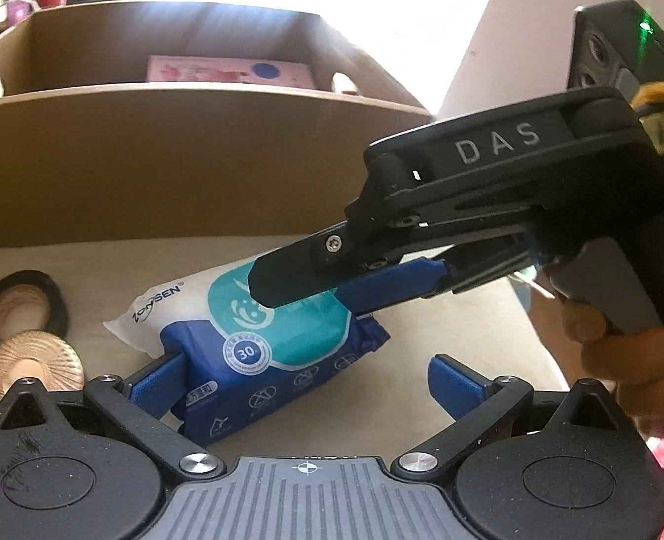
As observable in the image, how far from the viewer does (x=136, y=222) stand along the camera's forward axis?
220 mm

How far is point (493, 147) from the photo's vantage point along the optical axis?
8.5 centimetres

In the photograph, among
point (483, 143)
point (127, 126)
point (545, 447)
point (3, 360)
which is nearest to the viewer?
point (545, 447)

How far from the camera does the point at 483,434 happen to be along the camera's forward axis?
2.90 inches

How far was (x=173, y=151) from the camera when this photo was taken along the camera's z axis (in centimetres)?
19.1

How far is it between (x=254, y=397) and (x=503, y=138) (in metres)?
0.136

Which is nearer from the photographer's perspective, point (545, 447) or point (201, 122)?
point (545, 447)

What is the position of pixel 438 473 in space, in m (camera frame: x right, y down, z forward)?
(0.020, 0.038, 0.061)

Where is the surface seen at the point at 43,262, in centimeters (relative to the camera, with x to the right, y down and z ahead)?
(-19.7, -0.6, 20.2)

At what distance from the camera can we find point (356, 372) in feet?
0.751

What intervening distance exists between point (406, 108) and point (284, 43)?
0.829 feet

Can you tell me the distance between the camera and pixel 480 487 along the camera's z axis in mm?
53

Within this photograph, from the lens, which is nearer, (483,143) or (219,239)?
(483,143)

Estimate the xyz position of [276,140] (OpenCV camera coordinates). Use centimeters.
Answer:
(-3.1, -7.4, 20.5)

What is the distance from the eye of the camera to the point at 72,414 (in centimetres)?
7.6

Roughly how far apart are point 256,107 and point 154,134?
0.058 metres

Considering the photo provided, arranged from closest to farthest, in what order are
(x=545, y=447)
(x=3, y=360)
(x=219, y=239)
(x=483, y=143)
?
(x=545, y=447)
(x=483, y=143)
(x=3, y=360)
(x=219, y=239)

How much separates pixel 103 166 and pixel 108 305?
3.32 inches

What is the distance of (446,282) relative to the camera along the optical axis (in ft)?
0.567

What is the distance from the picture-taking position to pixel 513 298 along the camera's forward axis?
323 mm

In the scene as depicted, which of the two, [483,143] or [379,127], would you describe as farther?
[379,127]

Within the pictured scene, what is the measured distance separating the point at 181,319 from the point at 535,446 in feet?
0.439

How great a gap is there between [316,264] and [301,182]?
110 mm
